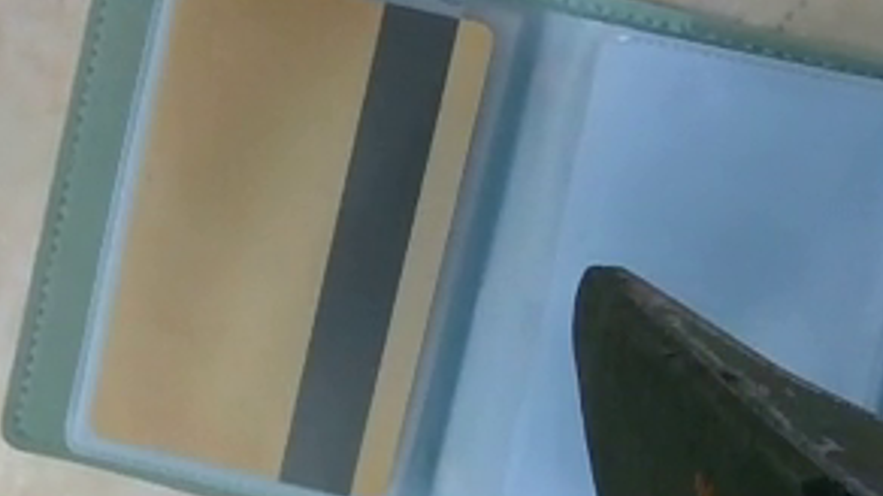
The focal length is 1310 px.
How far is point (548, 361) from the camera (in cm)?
21.8
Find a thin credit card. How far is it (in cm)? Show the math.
Position in the image: (322, 83)
Endpoints: (130, 193), (440, 264)
Size in the image = sqrt((440 - 130)**2 + (264 - 193)**2) = 318 px
Real size ~ 5.4 cm
Distance = focal length * real size / size in the image = 1310 * 5.4 / 318 = 22.2 cm
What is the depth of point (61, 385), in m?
0.231
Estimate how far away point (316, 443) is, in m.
0.227
